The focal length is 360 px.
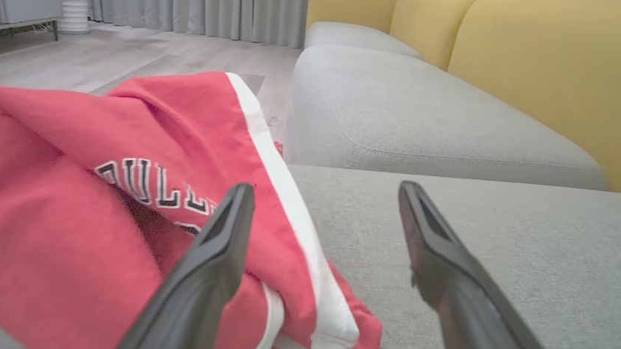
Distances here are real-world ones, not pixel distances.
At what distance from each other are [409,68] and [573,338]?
1026mm

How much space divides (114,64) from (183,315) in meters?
2.375

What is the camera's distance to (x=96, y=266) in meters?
0.137

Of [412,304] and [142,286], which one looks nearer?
[142,286]

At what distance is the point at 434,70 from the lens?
1.234 m

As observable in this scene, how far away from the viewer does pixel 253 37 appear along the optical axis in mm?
3436

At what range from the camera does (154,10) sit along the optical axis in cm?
328.1

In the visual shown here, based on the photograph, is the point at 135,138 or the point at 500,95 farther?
the point at 500,95

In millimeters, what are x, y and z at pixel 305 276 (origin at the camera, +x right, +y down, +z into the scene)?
(-2, 50, 178)

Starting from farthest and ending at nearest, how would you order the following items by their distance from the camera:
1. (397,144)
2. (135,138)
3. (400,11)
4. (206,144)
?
1. (400,11)
2. (397,144)
3. (206,144)
4. (135,138)

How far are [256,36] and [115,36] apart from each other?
120.0cm

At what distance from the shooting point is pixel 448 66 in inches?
64.35

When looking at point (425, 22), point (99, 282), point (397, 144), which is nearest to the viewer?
point (99, 282)

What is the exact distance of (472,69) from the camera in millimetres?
1361

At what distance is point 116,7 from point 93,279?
385.4 cm

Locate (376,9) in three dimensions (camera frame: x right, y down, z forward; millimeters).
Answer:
(480, -1193, 2569)

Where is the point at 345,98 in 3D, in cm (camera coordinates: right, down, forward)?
(7.9, -16.9, 80.2)

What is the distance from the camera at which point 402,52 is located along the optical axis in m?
1.738

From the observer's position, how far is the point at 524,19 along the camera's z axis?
1068mm

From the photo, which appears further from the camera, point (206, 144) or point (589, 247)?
point (589, 247)

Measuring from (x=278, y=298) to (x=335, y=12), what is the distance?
276.7 cm

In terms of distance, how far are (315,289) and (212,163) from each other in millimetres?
91

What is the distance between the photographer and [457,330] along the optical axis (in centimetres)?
7.2
